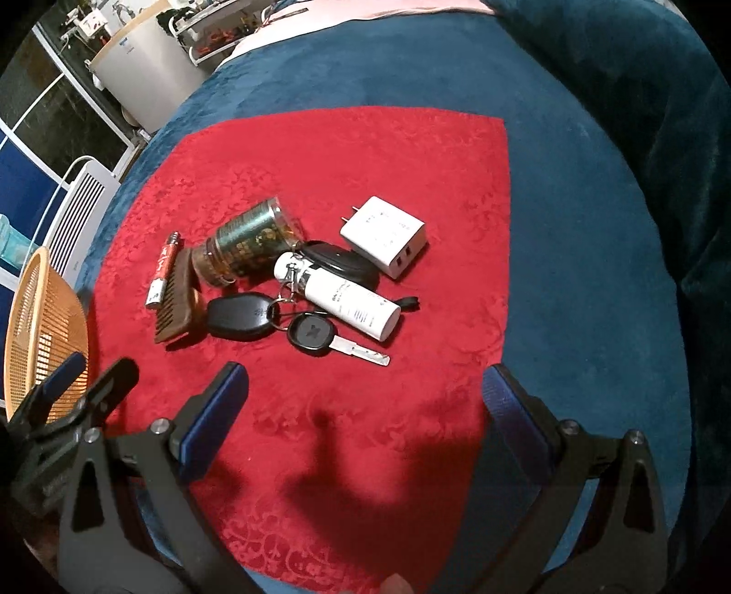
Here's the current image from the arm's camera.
A gripper closing on the white charger at pixel (384,234) needs an opening of about 5.1cm.
The real-world distance between the white charger at pixel (384,234) and the key at pixel (310,332) is approximately 8.0cm.
